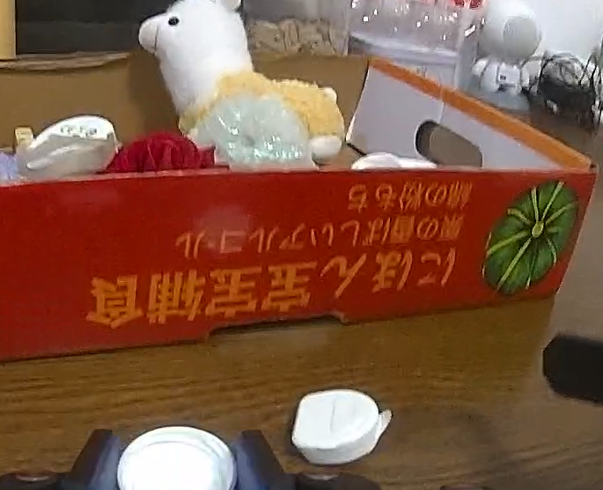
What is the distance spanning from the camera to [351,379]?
24.3 cm

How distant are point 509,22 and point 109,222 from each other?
66.7 centimetres

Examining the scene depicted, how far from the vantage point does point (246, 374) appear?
0.772ft

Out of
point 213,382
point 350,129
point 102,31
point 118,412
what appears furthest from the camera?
point 102,31

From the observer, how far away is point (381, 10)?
0.70 metres

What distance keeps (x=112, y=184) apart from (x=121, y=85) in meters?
0.23

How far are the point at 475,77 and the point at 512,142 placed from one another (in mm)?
475

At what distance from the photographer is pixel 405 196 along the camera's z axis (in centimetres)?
25.2

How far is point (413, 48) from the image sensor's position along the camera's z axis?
0.65 meters

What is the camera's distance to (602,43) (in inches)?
33.02

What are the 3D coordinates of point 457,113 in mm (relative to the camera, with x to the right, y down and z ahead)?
(98, -81, 397)

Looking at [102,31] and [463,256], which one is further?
[102,31]

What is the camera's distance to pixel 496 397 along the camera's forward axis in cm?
24.7

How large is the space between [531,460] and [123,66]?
0.33m

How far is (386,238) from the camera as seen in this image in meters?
0.26

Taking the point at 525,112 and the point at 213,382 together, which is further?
the point at 525,112

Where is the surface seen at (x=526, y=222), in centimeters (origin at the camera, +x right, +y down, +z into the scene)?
(10.4, -1.1, 29.0)

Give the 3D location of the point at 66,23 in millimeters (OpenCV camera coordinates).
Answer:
(-209, -208, 555)

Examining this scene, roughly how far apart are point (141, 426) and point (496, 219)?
17.3 cm

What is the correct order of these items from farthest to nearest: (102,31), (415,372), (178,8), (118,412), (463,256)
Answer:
(102,31), (178,8), (463,256), (415,372), (118,412)

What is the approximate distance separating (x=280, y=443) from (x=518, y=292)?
0.532 ft

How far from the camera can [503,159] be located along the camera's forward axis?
0.36 m

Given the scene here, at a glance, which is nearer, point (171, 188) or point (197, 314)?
point (171, 188)
